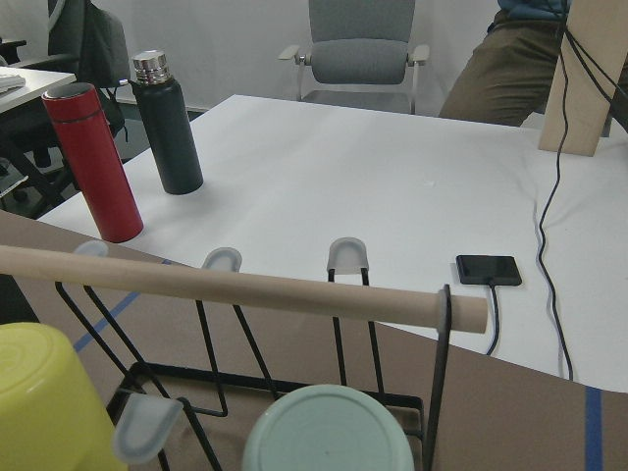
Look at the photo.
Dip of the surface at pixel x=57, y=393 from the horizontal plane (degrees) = 79
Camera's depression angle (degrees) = 37
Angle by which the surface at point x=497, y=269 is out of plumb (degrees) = 88
